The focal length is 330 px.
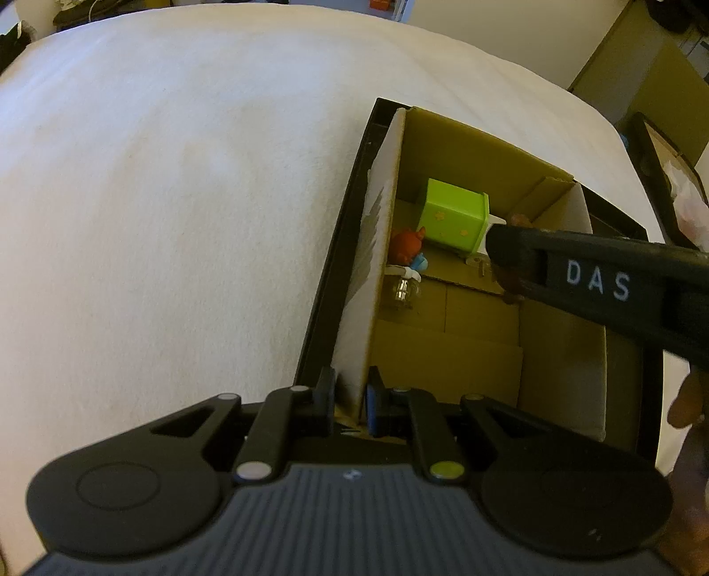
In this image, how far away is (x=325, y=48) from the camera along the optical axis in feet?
1.241

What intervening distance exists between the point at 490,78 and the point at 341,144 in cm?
36.0

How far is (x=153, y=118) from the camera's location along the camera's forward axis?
278 millimetres

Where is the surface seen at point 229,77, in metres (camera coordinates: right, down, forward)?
(-0.150, -0.268, 0.320)

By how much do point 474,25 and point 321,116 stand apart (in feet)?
4.653

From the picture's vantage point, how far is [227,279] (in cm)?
22.8

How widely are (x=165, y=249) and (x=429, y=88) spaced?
0.381 m

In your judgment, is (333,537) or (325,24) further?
(325,24)

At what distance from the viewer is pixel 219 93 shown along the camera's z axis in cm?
30.5

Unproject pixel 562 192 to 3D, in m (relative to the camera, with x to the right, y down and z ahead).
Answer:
(0.162, -0.080, 0.207)

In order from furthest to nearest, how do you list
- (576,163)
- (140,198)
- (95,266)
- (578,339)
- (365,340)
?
(576,163) → (140,198) → (95,266) → (578,339) → (365,340)

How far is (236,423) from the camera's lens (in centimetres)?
8.9

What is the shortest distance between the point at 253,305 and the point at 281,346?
0.036m

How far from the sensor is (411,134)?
207 millimetres

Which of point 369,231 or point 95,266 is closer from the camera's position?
point 369,231

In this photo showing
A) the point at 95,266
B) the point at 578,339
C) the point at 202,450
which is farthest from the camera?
the point at 95,266

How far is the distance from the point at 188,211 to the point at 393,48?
0.417 m

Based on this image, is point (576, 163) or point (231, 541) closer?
point (231, 541)

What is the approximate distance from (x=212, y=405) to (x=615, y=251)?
12.3 centimetres

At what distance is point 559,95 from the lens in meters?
0.484

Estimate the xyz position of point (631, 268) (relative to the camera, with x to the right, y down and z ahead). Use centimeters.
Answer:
(7.1, -0.7, 6.1)

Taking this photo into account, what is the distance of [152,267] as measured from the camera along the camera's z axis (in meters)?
0.220

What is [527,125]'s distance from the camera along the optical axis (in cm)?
39.5
